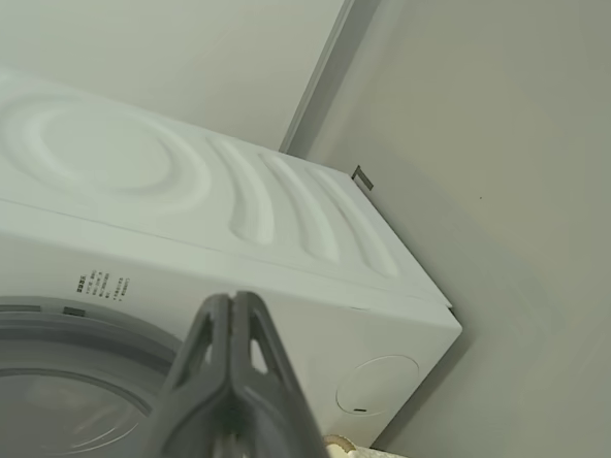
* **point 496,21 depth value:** 30.4 inches
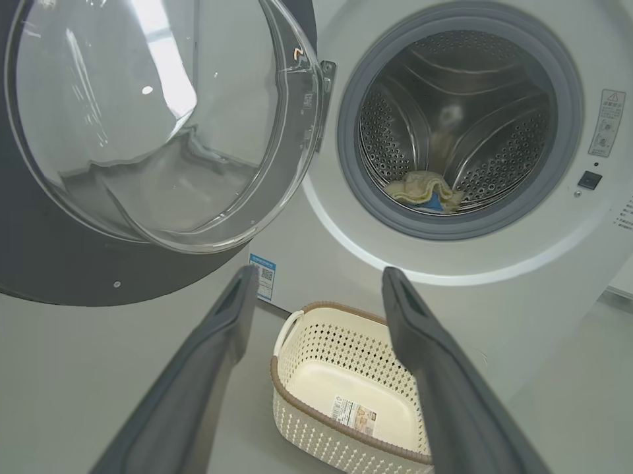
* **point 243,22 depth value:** 11.3 inches
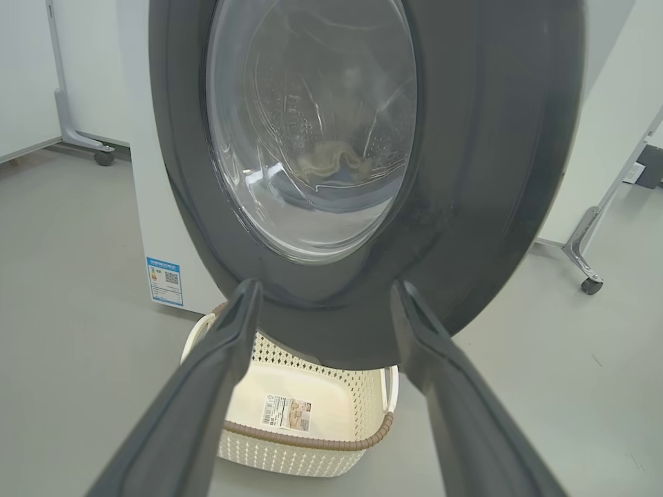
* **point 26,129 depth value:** 39.7 inches
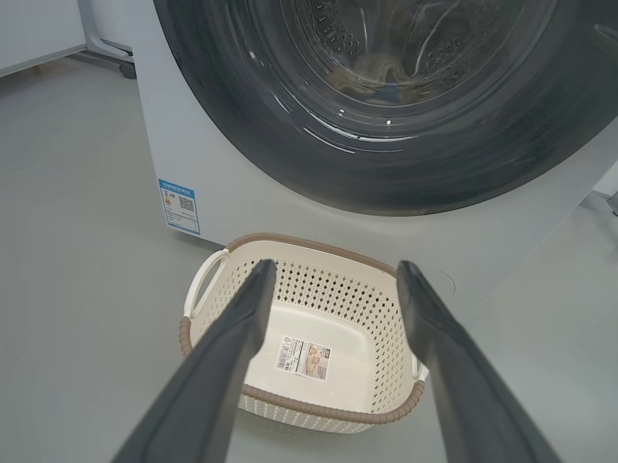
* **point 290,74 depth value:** 14.9 inches
